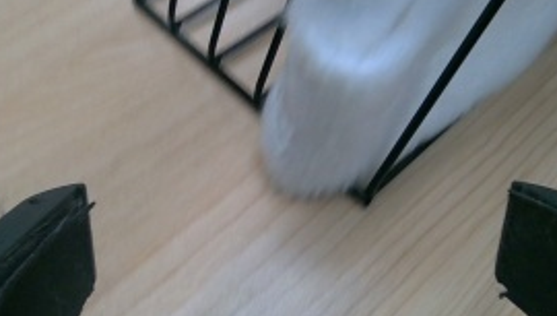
Which is nearer to us in this shot, the sock at (386, 62) or the rack at (221, 19)?
[A] the rack
[B] the sock
B
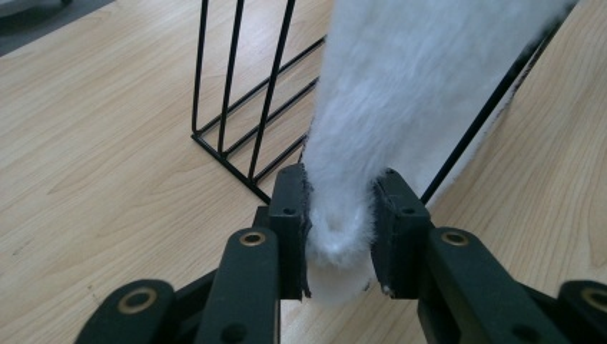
Which is nearer to us in this shot, pixel (29, 224) or pixel (305, 73)?
[A] pixel (305, 73)
[B] pixel (29, 224)
B
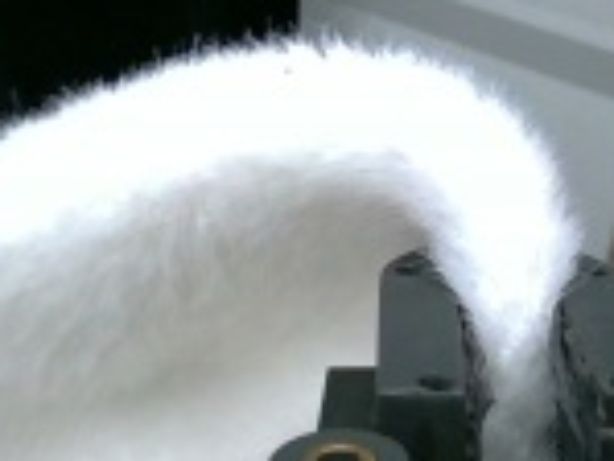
Which is nearer to us in this shot, pixel (59, 59) or pixel (566, 364)?
[A] pixel (59, 59)
[B] pixel (566, 364)
B
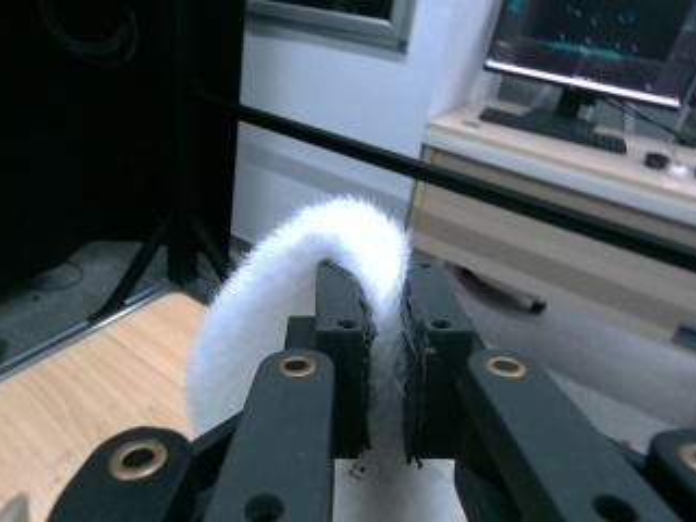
Which is nearer to us in this shot, pixel (575, 131) or pixel (14, 386)?
[A] pixel (575, 131)
[B] pixel (14, 386)
B
